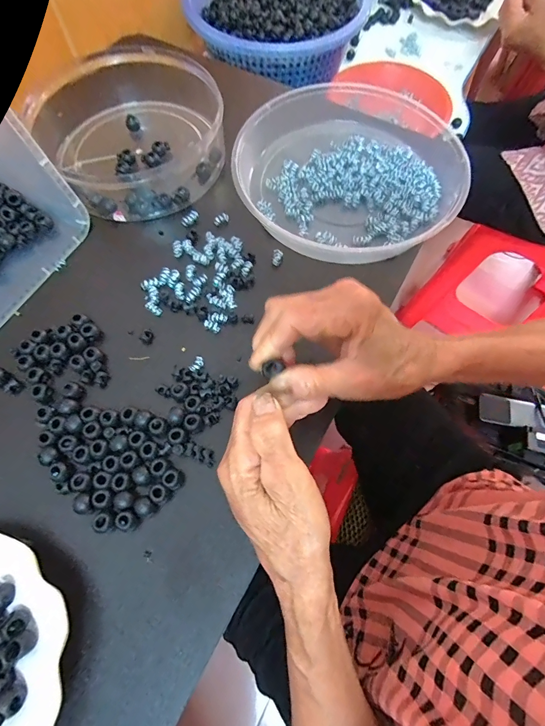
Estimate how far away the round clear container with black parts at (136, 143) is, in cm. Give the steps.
Edges: (22, 120), (223, 120)
Actual size ≈ 22.0 cm
Size in the image = 223 − 22 = 201 px
Focal length ≈ 360 px
Distance = focal length × actual size ÷ size in the image = 360 × 22.0 ÷ 201 = 39.4 cm
